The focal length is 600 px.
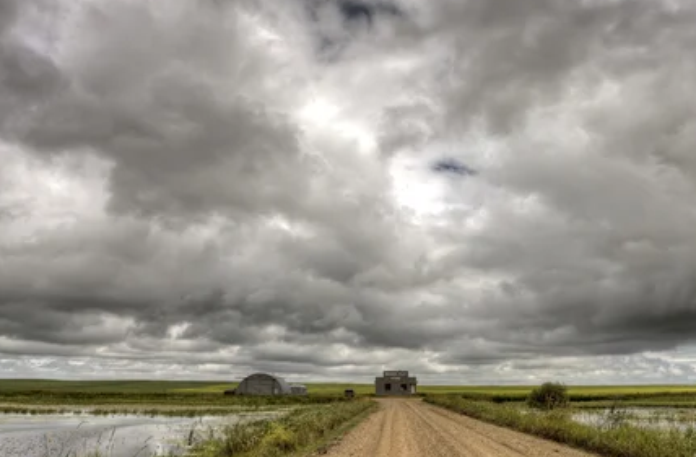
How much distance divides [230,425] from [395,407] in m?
37.4

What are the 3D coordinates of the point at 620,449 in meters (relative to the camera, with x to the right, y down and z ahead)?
(10.07, 8.20, 21.75)

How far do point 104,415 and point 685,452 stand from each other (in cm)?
5830

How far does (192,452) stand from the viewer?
25481mm

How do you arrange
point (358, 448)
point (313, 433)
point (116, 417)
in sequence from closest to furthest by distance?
point (358, 448)
point (313, 433)
point (116, 417)

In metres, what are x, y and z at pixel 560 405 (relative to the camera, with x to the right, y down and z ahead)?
(23.18, 19.41, 64.56)

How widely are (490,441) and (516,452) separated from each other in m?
4.85

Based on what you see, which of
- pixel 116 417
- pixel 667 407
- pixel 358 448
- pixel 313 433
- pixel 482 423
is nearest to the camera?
pixel 358 448

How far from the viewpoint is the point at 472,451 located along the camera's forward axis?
78.6 ft

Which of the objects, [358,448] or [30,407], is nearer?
[358,448]

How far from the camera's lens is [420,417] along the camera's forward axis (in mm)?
51503

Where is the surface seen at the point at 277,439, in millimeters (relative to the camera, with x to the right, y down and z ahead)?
(-2901, 8948, 26179)

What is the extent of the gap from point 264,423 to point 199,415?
28.6m

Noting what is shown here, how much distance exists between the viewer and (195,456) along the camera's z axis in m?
23.3

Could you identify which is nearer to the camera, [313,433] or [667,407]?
[313,433]

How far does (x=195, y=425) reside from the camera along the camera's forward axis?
48.2 m

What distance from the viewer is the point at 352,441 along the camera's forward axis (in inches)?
1190

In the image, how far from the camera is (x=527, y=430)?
33.4 meters

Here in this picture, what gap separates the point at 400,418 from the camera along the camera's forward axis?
49.4 m

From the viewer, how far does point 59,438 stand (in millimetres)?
36347

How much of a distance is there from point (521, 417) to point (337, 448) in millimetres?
16242

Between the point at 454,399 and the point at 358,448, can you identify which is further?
the point at 454,399

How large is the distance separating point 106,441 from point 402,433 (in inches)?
652
